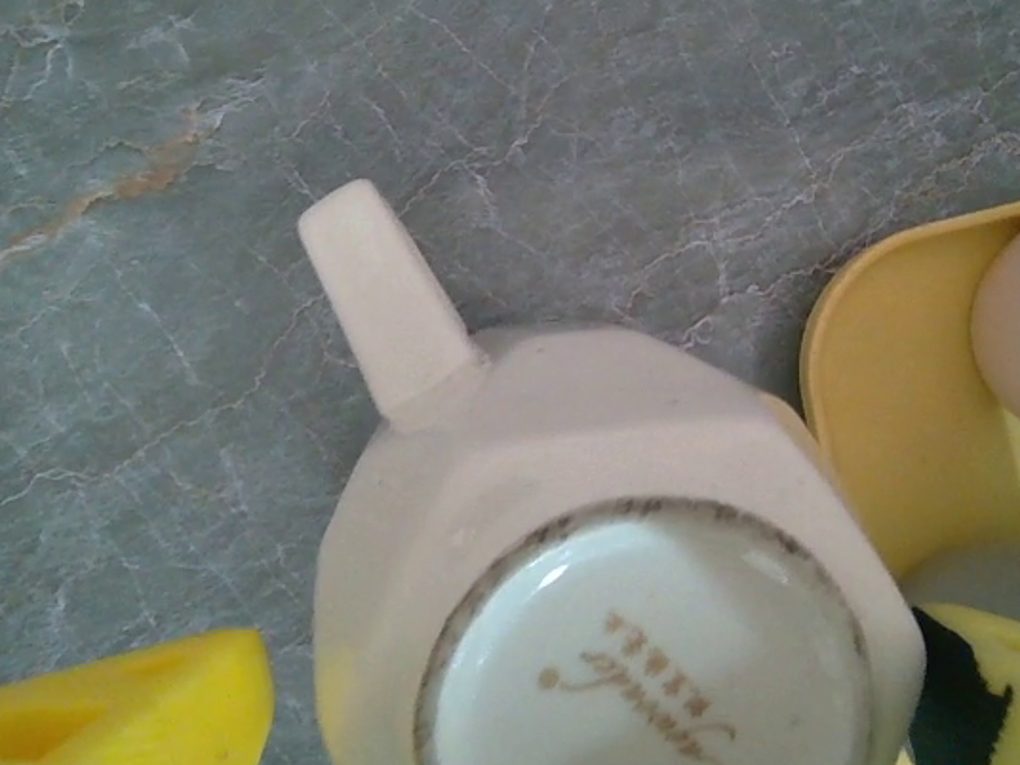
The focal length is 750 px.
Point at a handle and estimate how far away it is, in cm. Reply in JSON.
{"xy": [417, 356], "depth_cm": 10.3}
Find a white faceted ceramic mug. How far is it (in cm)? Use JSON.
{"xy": [608, 604], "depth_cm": 7.2}
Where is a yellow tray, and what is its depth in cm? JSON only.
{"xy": [937, 470], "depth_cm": 19.1}
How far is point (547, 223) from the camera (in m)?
0.180
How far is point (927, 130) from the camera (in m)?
0.190
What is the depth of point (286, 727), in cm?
17.8
